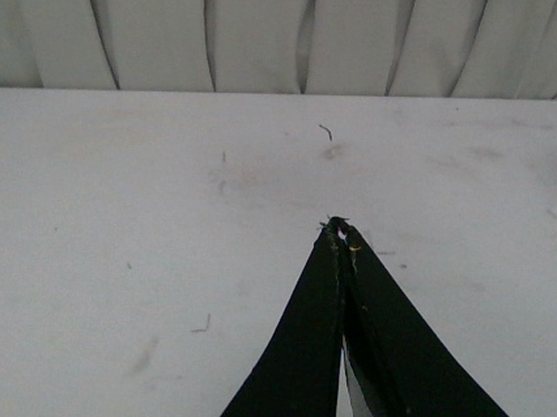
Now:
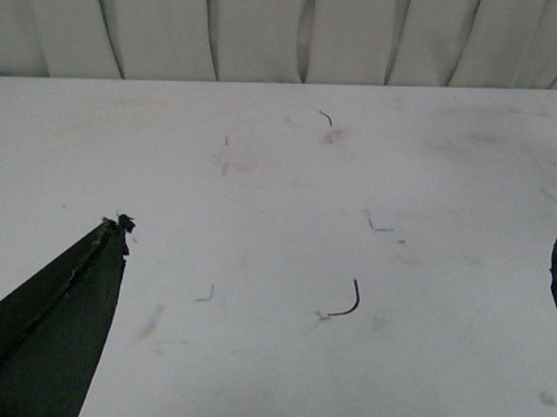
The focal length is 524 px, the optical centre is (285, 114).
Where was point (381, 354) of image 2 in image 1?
hidden
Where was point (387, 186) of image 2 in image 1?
[388, 205]
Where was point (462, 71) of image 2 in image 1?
[465, 81]
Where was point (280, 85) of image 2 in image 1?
[279, 96]
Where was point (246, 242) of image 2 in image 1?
[243, 267]
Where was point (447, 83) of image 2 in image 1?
[450, 93]
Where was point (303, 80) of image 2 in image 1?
[303, 91]
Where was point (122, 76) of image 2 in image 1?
[117, 87]
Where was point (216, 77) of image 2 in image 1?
[214, 88]
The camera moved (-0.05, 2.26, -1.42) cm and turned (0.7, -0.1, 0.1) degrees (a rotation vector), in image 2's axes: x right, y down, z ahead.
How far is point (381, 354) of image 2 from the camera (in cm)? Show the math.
In image 1: hidden, so can't triangulate
Depth by eye ≈ 36.0 cm
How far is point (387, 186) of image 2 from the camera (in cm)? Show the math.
In image 1: (388, 205)
Lens distortion: small
Without the rotation = (388, 205) rotated by (-0.7, 0.1, -0.1) degrees = (389, 211)
Disparity in y = 211 − 186 = 25 px
Pixels from centre = 211 − 114 = 97 px
Depth = (focal length × move down − pixels from centre × move ahead) / disparity = (524 × 2.26 − 97 × (-1.42)) / 25 = (1184.24 − (-137.74)) / 25 = 1321.98 / 25 = 52.9 cm
